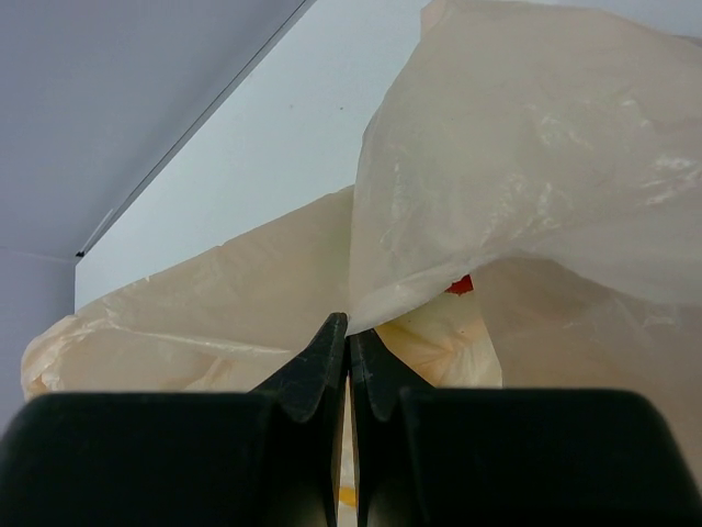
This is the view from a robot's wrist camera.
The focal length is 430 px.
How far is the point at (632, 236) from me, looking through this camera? roughly 20.4cm
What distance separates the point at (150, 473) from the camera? roughly 2.9cm
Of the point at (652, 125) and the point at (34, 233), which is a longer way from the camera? the point at (34, 233)
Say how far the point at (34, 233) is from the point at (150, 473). roughly 96.3cm
